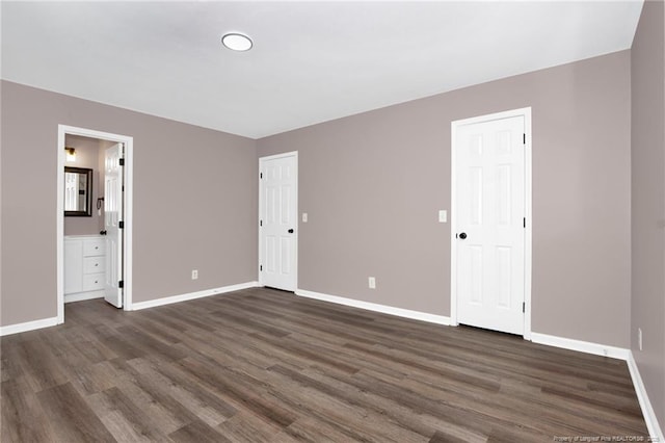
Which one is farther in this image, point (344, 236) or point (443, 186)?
point (344, 236)

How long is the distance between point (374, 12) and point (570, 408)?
279 cm

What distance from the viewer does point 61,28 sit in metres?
2.37

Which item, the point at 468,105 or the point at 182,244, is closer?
the point at 468,105

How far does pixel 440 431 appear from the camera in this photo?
177cm

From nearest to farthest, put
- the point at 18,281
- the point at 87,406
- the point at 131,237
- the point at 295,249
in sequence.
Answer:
the point at 87,406, the point at 18,281, the point at 131,237, the point at 295,249

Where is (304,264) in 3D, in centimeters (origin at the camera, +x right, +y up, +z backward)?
(-41, -65, -489)

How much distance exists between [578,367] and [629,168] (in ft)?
5.31

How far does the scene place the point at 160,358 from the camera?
2713 millimetres

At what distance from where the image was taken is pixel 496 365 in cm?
256

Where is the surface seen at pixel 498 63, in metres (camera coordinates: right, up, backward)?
(1.47, 1.39, -2.88)

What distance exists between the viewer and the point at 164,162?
4.46 meters

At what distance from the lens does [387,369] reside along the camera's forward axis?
2.50m

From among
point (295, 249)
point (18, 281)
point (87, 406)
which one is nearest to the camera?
point (87, 406)

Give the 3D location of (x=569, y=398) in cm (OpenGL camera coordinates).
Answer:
(152, -113, -208)

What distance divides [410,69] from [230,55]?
5.26 ft

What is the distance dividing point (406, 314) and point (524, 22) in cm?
296

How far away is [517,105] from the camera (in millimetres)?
3104

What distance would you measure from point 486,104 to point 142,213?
4.29 m

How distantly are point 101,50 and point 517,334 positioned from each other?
4.47 m

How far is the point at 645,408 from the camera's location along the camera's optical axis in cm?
193

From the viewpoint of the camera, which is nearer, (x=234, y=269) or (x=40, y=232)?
(x=40, y=232)

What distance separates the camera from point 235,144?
532 cm
